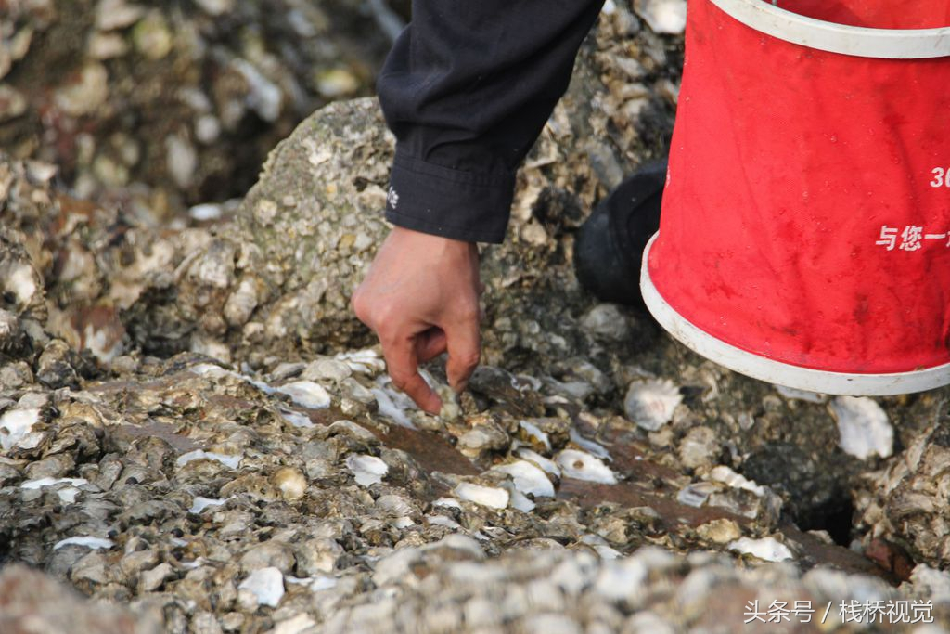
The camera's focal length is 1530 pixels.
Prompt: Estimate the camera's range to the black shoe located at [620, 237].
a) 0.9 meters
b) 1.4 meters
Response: b)

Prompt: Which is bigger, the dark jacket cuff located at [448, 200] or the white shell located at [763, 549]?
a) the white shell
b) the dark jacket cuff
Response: b)

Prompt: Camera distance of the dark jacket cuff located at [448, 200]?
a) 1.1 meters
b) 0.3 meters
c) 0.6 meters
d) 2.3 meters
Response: a)

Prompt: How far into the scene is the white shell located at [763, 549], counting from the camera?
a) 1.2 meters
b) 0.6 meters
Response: a)

